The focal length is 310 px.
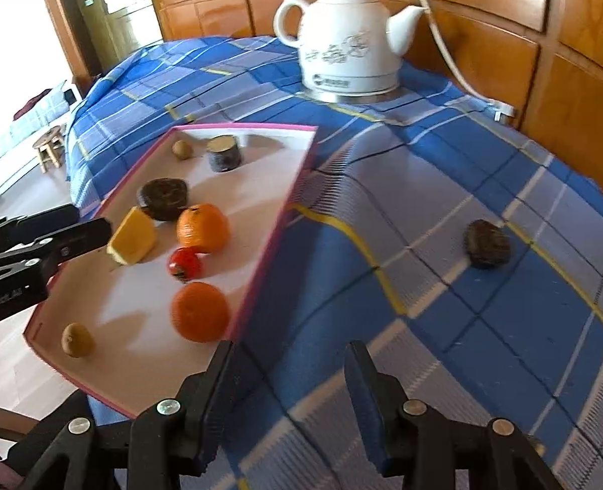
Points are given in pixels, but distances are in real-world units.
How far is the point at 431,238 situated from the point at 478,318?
3.11 inches

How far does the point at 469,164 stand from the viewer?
0.301 meters

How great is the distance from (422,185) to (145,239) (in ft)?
0.859

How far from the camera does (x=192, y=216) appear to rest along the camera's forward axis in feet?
0.738

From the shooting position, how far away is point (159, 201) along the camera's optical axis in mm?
257

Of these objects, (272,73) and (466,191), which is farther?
(272,73)

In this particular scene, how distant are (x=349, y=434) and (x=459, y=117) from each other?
1.325 ft

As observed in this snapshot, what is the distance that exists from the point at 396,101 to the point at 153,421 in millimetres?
464

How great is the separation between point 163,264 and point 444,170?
288 mm

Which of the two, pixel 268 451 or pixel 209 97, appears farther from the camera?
pixel 209 97

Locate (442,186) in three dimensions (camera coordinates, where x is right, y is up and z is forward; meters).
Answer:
(0.141, 0.060, 0.282)

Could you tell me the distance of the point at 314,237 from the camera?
229mm

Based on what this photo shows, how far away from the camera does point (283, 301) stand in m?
0.201

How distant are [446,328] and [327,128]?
0.265 meters

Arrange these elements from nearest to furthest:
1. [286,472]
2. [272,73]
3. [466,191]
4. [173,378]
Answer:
1. [286,472]
2. [173,378]
3. [466,191]
4. [272,73]

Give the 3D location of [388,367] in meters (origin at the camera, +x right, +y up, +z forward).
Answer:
(0.056, -0.077, 0.181)

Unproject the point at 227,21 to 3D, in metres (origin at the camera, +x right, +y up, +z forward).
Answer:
(-0.234, 0.741, 0.799)

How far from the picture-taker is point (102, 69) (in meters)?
2.979

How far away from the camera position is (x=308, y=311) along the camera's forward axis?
0.600 feet

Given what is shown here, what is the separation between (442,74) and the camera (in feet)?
1.435

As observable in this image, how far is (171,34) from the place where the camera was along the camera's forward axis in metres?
1.157

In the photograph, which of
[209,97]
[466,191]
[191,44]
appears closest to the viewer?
[466,191]

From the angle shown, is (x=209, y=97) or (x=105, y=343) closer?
(x=105, y=343)
